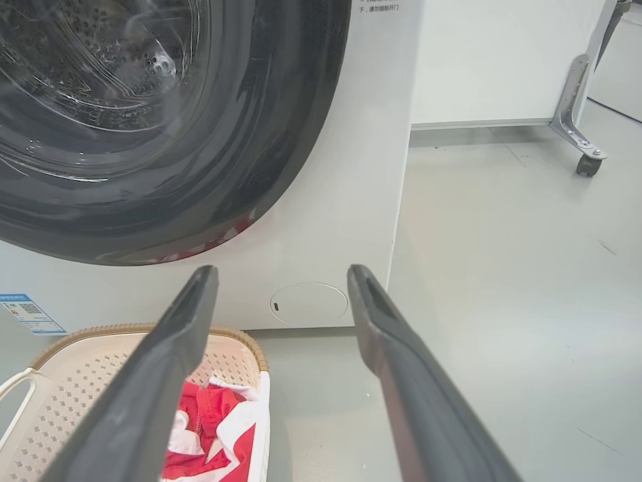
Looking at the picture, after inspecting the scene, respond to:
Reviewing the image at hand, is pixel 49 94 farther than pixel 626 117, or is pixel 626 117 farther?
pixel 626 117

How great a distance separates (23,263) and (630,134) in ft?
4.973

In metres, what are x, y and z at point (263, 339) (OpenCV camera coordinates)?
(-0.100, 0.168, 0.545)

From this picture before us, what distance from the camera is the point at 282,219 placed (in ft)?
1.204

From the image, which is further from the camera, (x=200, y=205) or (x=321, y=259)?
(x=321, y=259)

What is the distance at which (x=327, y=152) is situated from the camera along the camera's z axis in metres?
0.321

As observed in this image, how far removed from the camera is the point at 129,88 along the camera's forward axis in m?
0.321

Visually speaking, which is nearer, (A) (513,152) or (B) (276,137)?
(B) (276,137)

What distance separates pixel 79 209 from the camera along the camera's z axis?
327 mm

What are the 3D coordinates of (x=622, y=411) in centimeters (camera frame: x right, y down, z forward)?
(40.0, 22.4, 42.7)

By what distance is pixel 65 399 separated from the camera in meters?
0.371

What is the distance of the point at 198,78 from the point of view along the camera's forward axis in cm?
29.4

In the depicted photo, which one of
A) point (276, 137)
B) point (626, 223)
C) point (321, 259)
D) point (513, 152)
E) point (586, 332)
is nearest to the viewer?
point (276, 137)

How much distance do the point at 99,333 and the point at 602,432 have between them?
65.0 cm

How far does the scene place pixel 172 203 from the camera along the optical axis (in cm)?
32.6

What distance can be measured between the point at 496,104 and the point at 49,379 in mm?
1127

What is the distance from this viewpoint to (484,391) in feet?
1.501

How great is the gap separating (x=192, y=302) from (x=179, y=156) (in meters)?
0.273

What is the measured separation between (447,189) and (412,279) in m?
0.348

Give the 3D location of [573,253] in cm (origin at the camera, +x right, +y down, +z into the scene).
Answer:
(49.2, 2.5, 66.7)

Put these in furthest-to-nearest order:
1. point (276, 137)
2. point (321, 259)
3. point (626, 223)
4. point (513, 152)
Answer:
point (513, 152) > point (626, 223) > point (321, 259) > point (276, 137)

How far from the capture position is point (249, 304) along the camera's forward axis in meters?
0.455

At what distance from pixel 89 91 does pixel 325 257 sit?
1.007 ft
